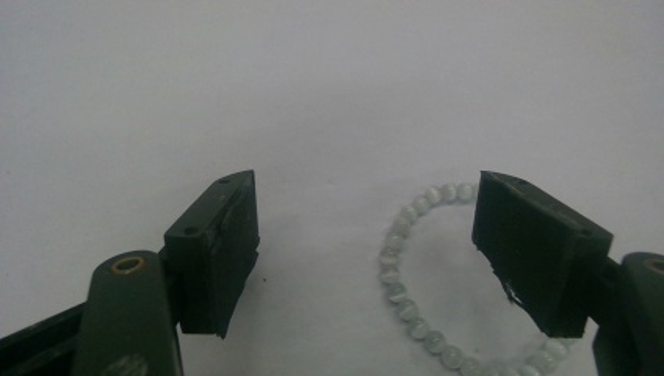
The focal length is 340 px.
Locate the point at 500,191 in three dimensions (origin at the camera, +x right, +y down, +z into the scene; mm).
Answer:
(43, 1, 86)

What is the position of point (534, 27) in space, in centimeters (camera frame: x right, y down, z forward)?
(10.1, -8.0, 16.8)

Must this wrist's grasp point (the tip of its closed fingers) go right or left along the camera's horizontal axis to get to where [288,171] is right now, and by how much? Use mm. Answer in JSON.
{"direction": "left", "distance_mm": 26}

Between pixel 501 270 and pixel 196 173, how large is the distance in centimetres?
10.5

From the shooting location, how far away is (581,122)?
14.1cm

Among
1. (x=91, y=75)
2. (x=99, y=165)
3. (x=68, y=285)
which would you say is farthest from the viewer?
(x=91, y=75)

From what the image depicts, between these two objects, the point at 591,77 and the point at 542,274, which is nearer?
the point at 542,274

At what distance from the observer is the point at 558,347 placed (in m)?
0.102

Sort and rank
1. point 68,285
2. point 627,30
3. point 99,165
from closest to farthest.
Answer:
1. point 68,285
2. point 99,165
3. point 627,30

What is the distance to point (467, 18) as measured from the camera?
17.0cm

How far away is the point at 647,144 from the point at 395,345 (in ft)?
0.430

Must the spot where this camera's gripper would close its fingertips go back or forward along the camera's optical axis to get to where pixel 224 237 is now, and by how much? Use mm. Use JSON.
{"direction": "back", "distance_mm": 39}

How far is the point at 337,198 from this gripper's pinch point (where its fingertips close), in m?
0.014

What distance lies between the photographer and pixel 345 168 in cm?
12.8

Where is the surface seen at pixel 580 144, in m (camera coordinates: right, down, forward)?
(0.100, -0.017, 0.136)

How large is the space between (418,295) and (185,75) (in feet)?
0.427

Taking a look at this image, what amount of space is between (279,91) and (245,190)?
72mm

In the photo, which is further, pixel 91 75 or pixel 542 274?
pixel 91 75

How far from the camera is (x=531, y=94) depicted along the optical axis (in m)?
0.148

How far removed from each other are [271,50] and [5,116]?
111mm

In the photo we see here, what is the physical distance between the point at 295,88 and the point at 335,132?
0.029 metres

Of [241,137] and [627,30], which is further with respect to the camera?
[627,30]

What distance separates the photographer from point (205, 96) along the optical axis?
143mm

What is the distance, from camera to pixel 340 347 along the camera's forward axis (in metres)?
0.101

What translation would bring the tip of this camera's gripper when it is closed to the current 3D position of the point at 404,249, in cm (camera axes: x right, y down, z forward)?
(1.5, 1.9, 0.3)

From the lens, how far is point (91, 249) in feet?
0.368

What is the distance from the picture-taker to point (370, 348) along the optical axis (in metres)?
0.100
